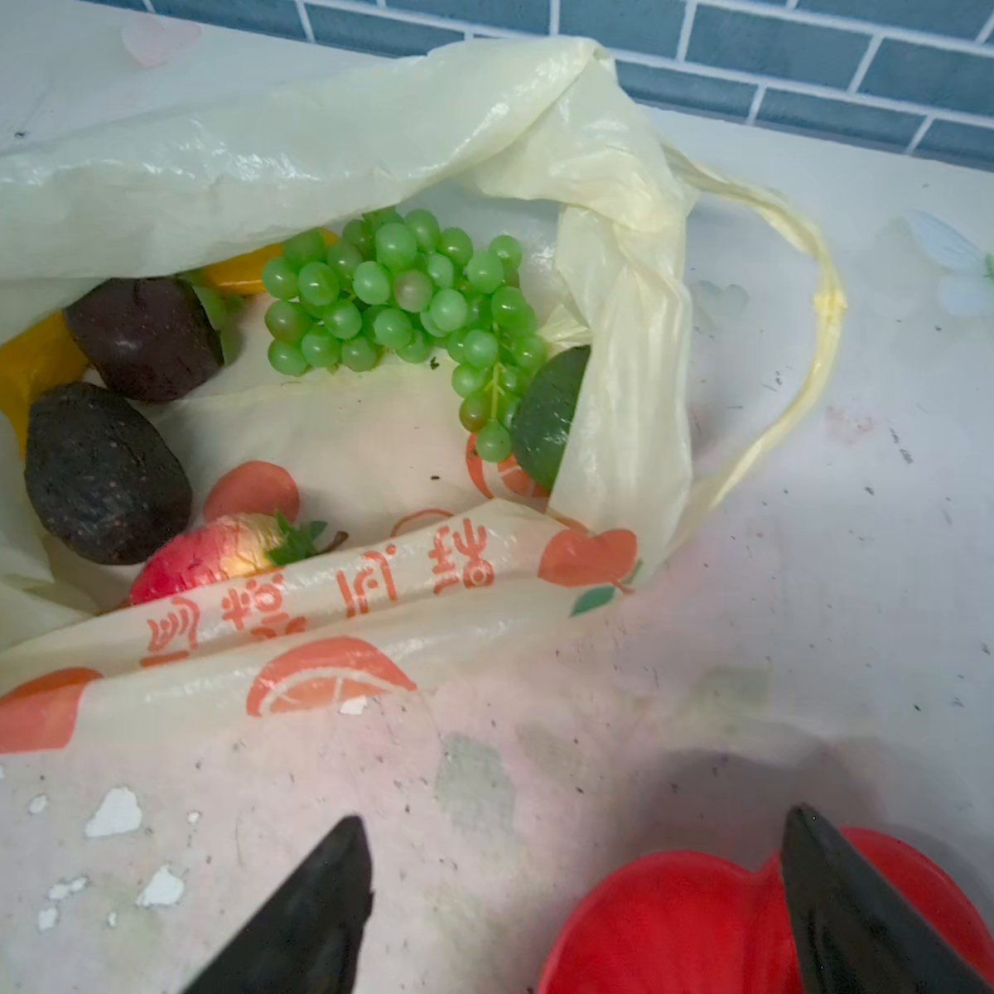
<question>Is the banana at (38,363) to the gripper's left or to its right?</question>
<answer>Going by the photo, left.</answer>
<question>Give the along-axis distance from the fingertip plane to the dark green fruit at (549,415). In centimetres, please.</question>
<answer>The dark green fruit at (549,415) is 18.5 centimetres ahead.</answer>
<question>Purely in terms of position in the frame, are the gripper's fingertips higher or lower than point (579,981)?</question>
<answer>In the frame, the gripper's fingertips appear higher than point (579,981).</answer>
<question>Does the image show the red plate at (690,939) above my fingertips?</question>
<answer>No.</answer>
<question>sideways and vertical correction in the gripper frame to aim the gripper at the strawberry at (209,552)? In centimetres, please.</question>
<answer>Aligning the claw with the strawberry at (209,552) in gripper coordinates takes 14.1 centimetres to the left and 2.4 centimetres down.</answer>
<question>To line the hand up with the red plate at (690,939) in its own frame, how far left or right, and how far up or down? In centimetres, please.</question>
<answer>To line the gripper up with the red plate at (690,939) in its own frame, it should move 4.6 centimetres to the right and 13.5 centimetres down.</answer>
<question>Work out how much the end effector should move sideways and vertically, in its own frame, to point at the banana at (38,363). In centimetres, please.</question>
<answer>Aligning the claw with the banana at (38,363) in the gripper's frame takes 25.1 centimetres to the left and 2.9 centimetres up.</answer>
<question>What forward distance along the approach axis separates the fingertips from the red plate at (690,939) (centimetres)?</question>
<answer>5.6 centimetres in the pointing direction.</answer>
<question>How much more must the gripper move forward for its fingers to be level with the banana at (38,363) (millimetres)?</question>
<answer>201 millimetres from the fingertips.</answer>
